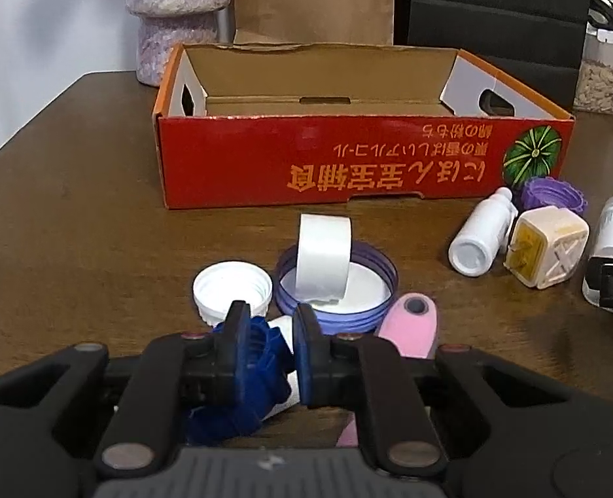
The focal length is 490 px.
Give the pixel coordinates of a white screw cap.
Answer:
(231, 288)

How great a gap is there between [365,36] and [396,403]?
577 mm

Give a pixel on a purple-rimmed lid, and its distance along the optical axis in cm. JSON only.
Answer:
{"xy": [367, 300], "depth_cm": 26.6}

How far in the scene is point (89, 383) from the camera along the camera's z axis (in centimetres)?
8.0

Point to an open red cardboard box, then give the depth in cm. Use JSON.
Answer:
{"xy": [360, 163], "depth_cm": 34.0}

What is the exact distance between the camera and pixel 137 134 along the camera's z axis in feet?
1.47

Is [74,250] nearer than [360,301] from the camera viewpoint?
No

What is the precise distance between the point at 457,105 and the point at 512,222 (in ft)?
0.83

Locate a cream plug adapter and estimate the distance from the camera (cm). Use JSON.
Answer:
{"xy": [546, 248], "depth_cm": 27.0}

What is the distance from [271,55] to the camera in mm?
504

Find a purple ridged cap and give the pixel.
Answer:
(553, 195)

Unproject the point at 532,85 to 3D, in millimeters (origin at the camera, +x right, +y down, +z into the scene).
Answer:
(305, -209, 577)

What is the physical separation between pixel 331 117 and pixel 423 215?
4.05 inches

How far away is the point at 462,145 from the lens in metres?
0.35

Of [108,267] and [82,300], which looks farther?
[108,267]

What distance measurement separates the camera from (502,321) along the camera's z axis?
0.27m

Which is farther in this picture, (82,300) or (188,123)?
(188,123)

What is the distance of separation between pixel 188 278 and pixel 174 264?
0.67 inches

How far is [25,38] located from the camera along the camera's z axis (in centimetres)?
61.4

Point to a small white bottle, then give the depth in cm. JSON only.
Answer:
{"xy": [482, 233], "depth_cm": 29.0}

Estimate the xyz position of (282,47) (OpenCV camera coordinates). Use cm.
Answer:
(-2.5, -21.8, 49.9)

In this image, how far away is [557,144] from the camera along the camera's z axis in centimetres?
36.4

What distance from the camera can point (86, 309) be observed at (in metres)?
0.25
